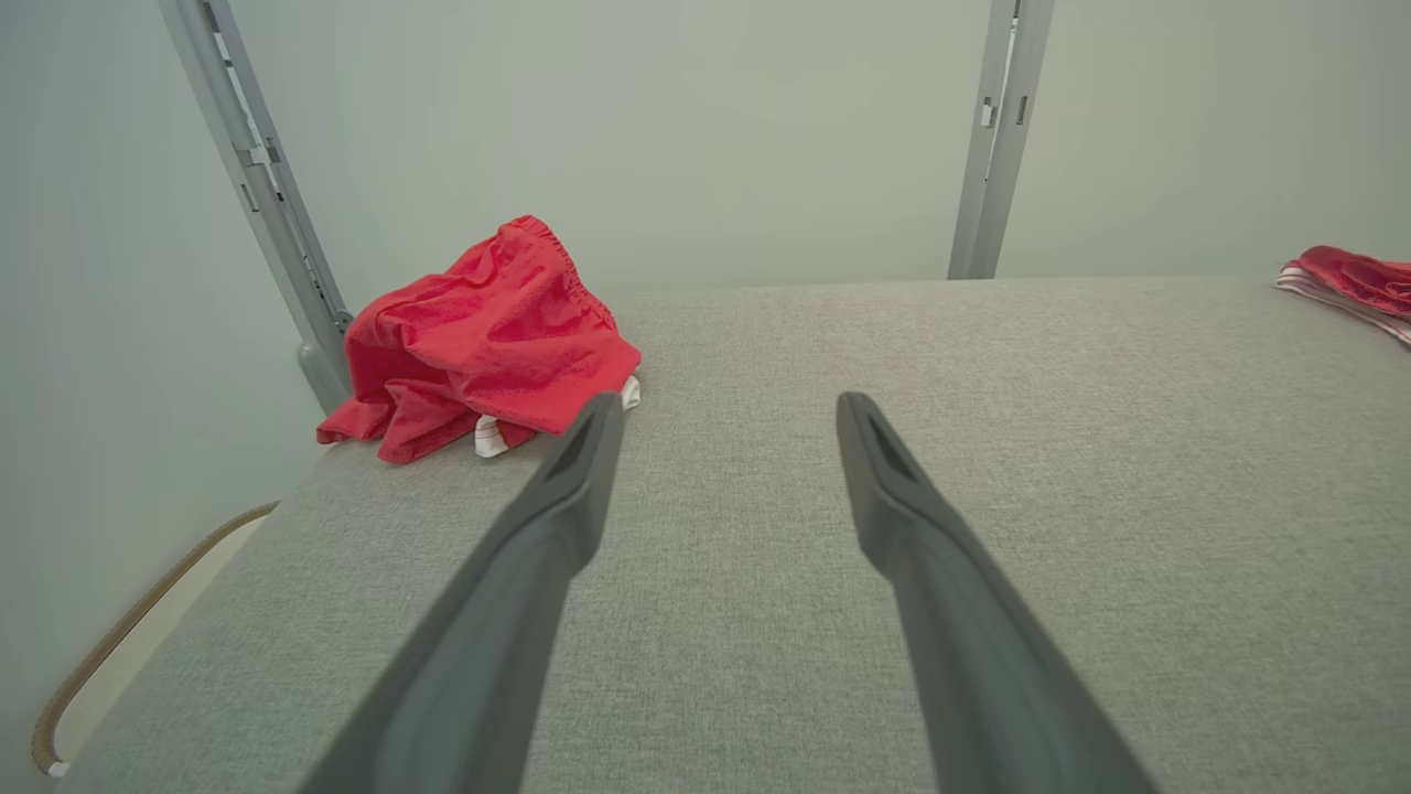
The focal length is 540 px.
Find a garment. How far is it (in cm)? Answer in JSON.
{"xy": [492, 340], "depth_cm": 28.9}
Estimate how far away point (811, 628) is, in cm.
21.6
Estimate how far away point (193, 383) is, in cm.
56.3
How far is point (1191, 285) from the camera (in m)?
0.47
